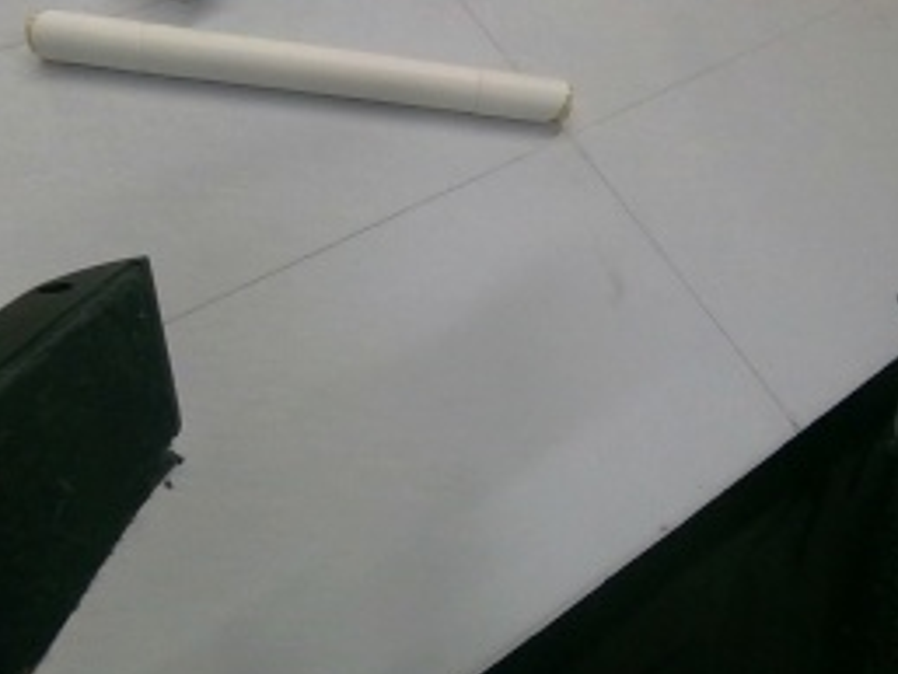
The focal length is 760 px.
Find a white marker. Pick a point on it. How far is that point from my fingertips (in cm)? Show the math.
Where the fingertips would meet: at (519, 327), depth: about 10.8 cm
White marker: at (295, 64), depth: about 20.6 cm
Ahead = object depth - fingertip depth = 20.6 - 10.8 = 9.8 cm
Right of the fingertips: about -5.7 cm
Down from the fingertips: about -7.6 cm
Straight-line distance = sqrt(ahead^2 + right^2 + down^2) = sqrt(9.8^2 + (-5.7)^2 + (-7.6)^2) = 13.6 cm
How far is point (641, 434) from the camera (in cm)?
19.4
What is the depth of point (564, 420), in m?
0.191
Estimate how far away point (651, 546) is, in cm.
18.5
